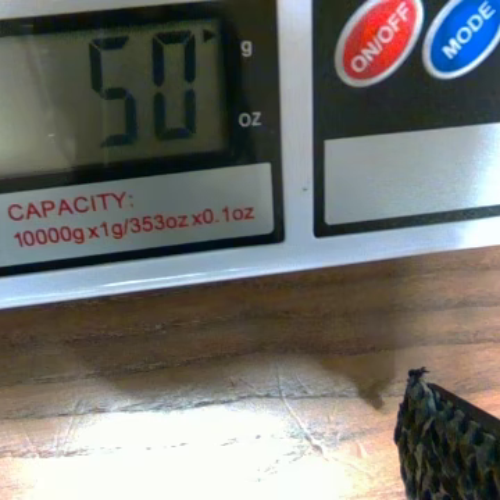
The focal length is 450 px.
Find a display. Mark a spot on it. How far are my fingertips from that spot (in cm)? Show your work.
Where the fingertips would meet: at (187, 409), depth: about 9.5 cm
Display: at (29, 104), depth: about 6.8 cm
Forward = object depth - fingertip depth = 6.8 - 9.5 = -2.7 cm
Right of the fingertips: about -2.4 cm
Down from the fingertips: about -5.6 cm
Straight-line distance = sqrt(forward^2 + right^2 + down^2) = sqrt((-2.7)^2 + (-2.4)^2 + (-5.6)^2) = 6.7 cm
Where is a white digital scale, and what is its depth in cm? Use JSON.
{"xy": [70, 150], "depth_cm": 7.1}
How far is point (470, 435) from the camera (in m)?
0.076
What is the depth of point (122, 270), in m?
0.079
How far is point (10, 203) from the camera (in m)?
0.073
